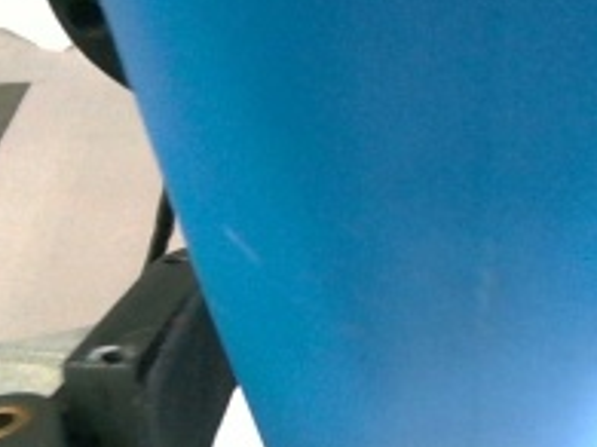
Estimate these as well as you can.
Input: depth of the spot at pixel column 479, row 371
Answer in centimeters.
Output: 5.9 cm
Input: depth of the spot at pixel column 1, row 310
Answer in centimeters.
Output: 111.2 cm
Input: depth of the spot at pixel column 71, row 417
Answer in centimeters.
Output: 7.1 cm
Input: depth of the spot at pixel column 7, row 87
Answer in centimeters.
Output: 157.5 cm
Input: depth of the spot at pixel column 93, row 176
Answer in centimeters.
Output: 133.8 cm
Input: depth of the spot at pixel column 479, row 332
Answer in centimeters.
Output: 5.6 cm
